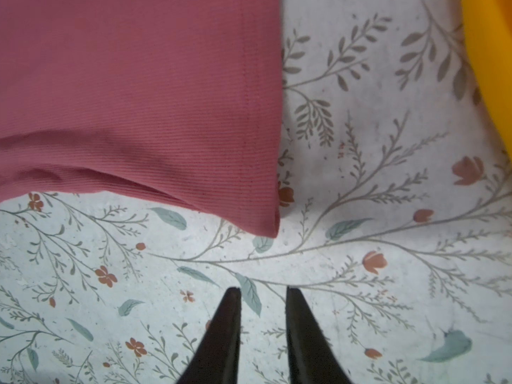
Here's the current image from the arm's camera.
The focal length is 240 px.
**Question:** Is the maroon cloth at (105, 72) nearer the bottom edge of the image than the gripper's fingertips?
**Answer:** No.

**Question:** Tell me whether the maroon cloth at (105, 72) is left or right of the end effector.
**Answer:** Left.

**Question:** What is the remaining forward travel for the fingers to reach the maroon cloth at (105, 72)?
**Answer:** 6 cm.

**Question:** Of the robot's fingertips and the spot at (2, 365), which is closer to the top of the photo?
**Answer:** The robot's fingertips.

